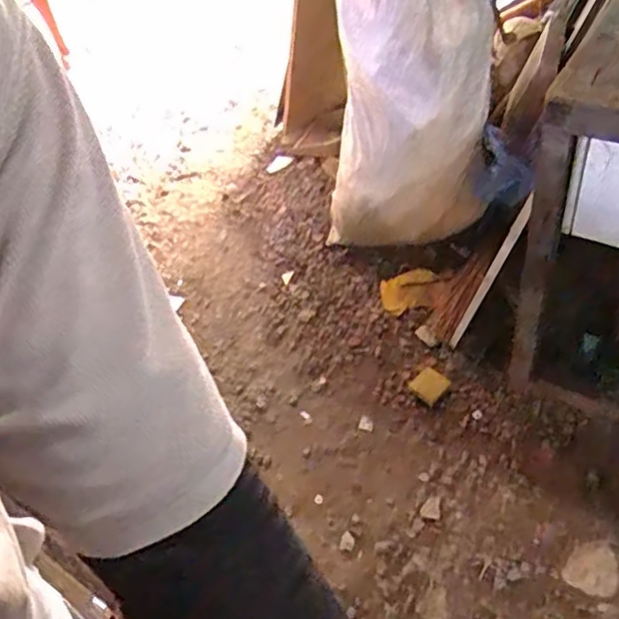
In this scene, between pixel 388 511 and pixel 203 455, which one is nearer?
pixel 203 455

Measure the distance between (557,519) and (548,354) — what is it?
0.353 m

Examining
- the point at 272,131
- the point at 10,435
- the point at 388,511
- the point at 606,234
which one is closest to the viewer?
the point at 10,435

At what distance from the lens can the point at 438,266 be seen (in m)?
1.736

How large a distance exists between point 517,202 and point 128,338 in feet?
4.550

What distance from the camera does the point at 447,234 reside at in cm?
171.4

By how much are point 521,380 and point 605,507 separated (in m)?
0.316

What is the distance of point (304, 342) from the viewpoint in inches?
67.17

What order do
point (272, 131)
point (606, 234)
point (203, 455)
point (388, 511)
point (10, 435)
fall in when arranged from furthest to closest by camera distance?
point (272, 131) → point (388, 511) → point (606, 234) → point (203, 455) → point (10, 435)

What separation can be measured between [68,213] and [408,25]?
130.0 centimetres

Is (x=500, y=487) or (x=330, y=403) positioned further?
(x=330, y=403)

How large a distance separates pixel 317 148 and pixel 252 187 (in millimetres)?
253

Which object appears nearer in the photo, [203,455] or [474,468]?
[203,455]

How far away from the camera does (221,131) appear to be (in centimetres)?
228.7

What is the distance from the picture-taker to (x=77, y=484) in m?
0.282

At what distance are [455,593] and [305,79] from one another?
165.8 centimetres

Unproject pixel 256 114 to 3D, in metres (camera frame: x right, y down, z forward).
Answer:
(-0.192, -0.704, 2.301)

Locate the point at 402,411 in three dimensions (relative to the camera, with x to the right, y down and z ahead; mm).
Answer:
(221, 240, 1529)

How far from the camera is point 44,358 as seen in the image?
0.262 m

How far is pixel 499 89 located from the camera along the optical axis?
1.928 metres

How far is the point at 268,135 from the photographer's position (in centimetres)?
222.8

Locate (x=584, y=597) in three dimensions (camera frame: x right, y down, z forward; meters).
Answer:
(0.526, 0.549, 1.243)

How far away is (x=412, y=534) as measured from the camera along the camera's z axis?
135.0cm
